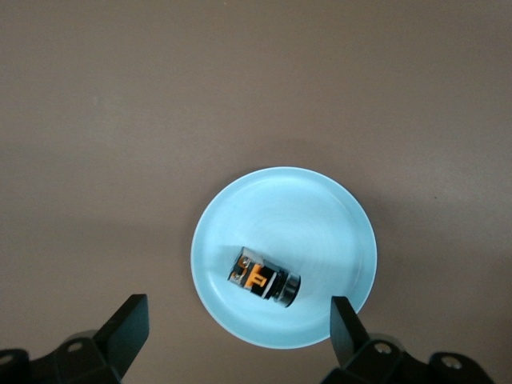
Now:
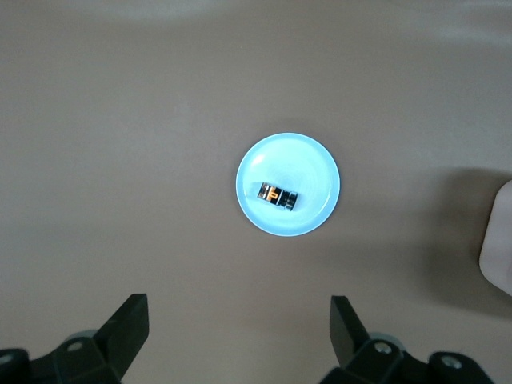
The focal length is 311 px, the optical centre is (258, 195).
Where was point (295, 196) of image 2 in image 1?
[297, 281]
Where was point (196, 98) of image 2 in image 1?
[133, 87]
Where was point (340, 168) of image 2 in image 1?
[375, 234]
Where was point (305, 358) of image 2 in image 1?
out of view
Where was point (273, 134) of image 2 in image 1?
[263, 168]
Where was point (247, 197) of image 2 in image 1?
[210, 270]
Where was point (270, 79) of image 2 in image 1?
[270, 67]
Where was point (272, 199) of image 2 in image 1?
[255, 286]
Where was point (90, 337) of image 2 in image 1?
on the gripper
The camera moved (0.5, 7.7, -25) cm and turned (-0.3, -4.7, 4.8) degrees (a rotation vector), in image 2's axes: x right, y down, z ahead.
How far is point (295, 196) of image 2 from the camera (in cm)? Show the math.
Same point in image 1: (297, 281)
Lens distortion: small
With the camera's turn undone = (297, 281) rotated by (0.3, 4.7, -4.8) degrees = (330, 276)
Parallax in y = 276 − 196 = 80 px
Pixels from centre = 276 − 195 = 81 px
Depth = (focal length × move down − pixels from centre × move ahead) / parallax = (311 × 7.7 − 81 × (-25)) / 80 = (2394.7 − (-2025)) / 80 = 4419.7 / 80 = 55.2 cm
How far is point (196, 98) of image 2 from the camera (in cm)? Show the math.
Same point in image 1: (133, 87)
Lens distortion: small
With the camera's turn undone = (133, 87) rotated by (0.3, 4.7, -4.8) degrees = (153, 98)
Parallax in x = 153 − 196 = -43 px
Pixels from centre = 153 − 258 = -105 px
Depth = (focal length × move right − pixels from centre × move ahead) / parallax = (311 × 0.5 − (-105) × (-25)) / (-43) = (155.5 − 2625) / (-43) = -2469.5 / (-43) = 57.4 cm
